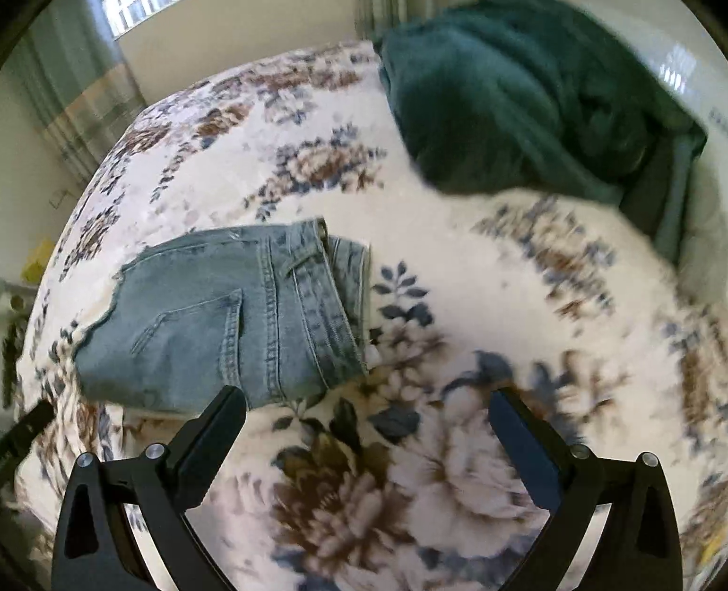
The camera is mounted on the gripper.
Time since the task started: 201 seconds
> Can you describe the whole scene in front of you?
I'm looking down at a bed with a cream cover printed with brown and blue-grey flowers. A folded piece of blue denim clothing lies on the left, and a dark green cloth is heaped near the top right. My two dark gripper fingers are visible at the bottom.
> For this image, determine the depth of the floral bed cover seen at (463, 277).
The floral bed cover seen at (463, 277) sits 34.1cm from the camera.
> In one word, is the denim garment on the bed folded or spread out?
Folded
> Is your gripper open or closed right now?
My gripper is open, with its two fingers spread well apart.
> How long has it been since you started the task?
It has been 201 seconds since the task started.
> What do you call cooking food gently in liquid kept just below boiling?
Simmering
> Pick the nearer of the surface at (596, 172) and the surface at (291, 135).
Weighing the surface at (596, 172) against the surface at (291, 135) for camera distance, the nearer is the surface at (596, 172).
